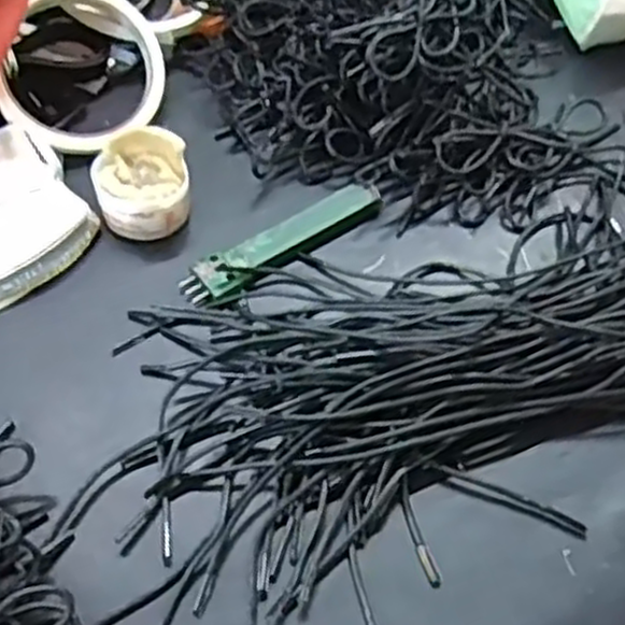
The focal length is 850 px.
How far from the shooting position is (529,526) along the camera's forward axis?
13.31 inches

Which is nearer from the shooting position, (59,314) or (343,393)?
(343,393)

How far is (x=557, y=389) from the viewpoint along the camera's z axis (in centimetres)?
35.5

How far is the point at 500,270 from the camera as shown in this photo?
1.354 ft

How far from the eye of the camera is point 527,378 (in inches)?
13.95

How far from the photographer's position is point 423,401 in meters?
0.352

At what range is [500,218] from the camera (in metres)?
0.433

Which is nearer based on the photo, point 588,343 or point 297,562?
point 297,562

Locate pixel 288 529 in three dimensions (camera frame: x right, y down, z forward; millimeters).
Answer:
(-9, 85, 332)

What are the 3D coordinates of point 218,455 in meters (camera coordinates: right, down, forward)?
(-0.039, 0.059, 0.349)

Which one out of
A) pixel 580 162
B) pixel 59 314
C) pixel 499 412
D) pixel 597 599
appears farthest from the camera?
pixel 580 162

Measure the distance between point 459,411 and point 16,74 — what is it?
0.289 meters

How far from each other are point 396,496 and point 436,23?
23.9 centimetres

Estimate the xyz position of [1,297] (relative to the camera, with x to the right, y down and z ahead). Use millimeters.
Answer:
(-145, -7, 389)

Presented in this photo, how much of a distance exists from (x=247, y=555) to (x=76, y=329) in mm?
133

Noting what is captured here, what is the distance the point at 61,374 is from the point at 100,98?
18.5 cm

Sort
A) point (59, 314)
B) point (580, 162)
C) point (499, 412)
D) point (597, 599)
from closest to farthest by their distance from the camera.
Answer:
point (597, 599) → point (499, 412) → point (59, 314) → point (580, 162)

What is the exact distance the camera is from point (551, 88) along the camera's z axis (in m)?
0.494

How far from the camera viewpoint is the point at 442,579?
32.4 cm

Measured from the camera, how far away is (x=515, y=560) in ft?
1.082

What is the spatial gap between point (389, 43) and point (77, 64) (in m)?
0.175

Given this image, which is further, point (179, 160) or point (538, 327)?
point (179, 160)

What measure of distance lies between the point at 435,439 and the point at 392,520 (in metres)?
0.037
